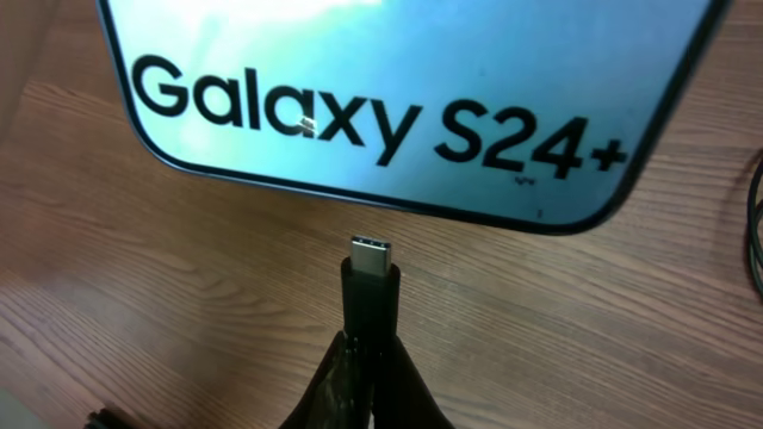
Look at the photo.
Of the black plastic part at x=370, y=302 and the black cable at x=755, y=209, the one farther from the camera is the black cable.
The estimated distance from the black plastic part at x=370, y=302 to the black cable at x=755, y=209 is 0.37 m.
